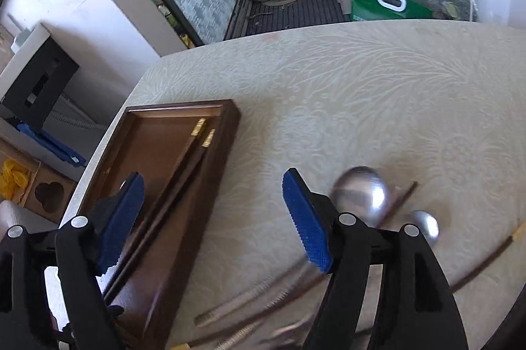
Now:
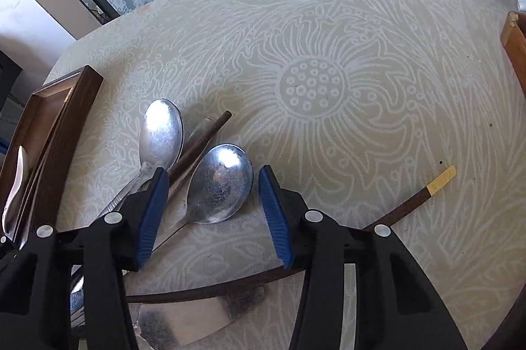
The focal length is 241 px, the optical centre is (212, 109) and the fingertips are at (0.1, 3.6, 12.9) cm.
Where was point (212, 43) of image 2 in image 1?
[379, 104]
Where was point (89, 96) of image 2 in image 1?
[230, 135]
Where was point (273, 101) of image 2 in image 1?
[438, 172]
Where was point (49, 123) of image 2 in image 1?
[168, 152]
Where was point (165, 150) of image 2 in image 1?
[378, 216]
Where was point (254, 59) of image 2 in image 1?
[420, 131]
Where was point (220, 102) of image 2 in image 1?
[398, 169]
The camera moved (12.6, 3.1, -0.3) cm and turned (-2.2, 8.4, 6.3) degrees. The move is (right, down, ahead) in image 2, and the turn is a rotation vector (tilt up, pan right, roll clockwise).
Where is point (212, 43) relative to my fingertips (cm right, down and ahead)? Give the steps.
Match in image 1: (379, 104)
Lens distortion: too large to triangulate
Depth by eye ≈ 20.8 cm
Right of the camera = (x - centre x) · depth / focal length = (212 - 212) · 20.8 / 241 = 0.0 cm
Down from the camera = (y - centre y) · depth / focal length = (43 - 109) · 20.8 / 241 = -5.7 cm
Offset = (right, down, depth) - fingertips = (0.0, -5.7, 20.8) - (0.1, 3.6, 12.9) = (-0.1, -9.3, 7.9) cm
Between the fingers? no
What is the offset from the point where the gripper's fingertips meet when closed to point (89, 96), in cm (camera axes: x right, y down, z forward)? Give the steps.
Match in image 1: (230, 135)
Lens distortion: too large to triangulate
Depth by eye ≈ 24.9 cm
Right of the camera ≈ -14.1 cm
Down from the camera ≈ -1.4 cm
Offset = (right, down, depth) - fingertips = (-14.1, -1.4, 24.9) - (0.1, 3.6, 12.9) = (-14.2, -5.0, 12.0) cm
Between the fingers? no
